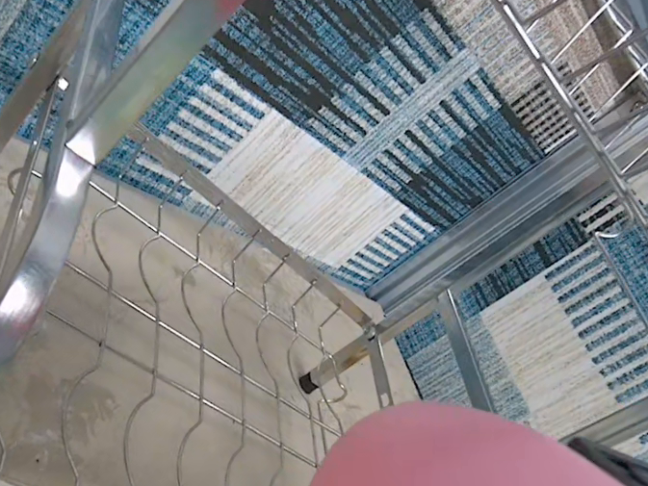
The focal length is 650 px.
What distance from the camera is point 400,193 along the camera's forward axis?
74.1cm

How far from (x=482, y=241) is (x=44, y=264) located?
69.6 centimetres

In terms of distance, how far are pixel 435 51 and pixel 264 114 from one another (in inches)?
6.25

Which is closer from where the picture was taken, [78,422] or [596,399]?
[78,422]

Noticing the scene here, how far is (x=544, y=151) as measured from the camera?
78.3cm

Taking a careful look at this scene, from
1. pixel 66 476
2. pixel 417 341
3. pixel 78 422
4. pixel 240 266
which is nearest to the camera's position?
pixel 66 476

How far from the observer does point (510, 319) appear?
79.2 centimetres

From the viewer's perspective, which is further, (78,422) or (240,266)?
(240,266)

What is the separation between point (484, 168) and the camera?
76.4 centimetres

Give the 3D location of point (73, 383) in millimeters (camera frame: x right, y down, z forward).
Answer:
(-144, 75, 353)

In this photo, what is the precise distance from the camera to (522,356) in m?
0.77

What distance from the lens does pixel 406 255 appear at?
84.4 centimetres

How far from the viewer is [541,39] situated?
640 millimetres

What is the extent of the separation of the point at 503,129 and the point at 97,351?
501mm

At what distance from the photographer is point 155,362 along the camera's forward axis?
422 millimetres

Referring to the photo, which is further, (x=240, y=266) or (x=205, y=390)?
(x=240, y=266)

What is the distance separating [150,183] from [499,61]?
33.7 cm

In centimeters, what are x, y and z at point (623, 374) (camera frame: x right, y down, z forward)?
(31.6, 13.5, 70.5)

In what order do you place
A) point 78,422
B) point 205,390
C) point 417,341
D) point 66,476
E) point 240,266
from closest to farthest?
point 66,476 → point 78,422 → point 205,390 → point 240,266 → point 417,341

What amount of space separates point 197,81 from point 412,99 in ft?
0.70

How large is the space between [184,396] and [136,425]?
58mm

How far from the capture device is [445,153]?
0.71 meters

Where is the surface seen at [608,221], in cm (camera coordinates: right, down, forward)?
(31.3, -1.7, 76.0)
